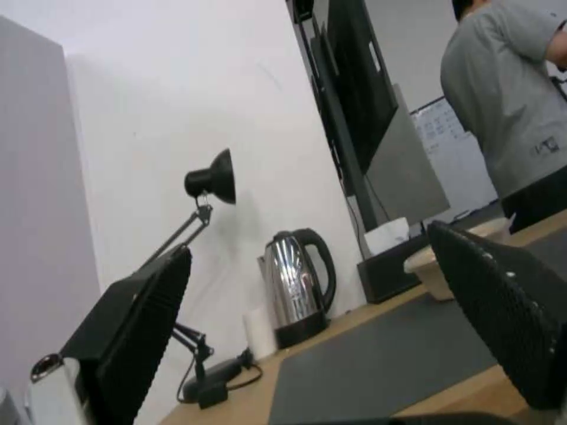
Compute the depth of the point at (404,23) in camera coordinates. -> ~289.9 cm
Compute the depth of the point at (321,293) in camera coordinates. -> ~81.9 cm
Compute the depth of the point at (58,90) in camera coordinates. -> ~98.3 cm
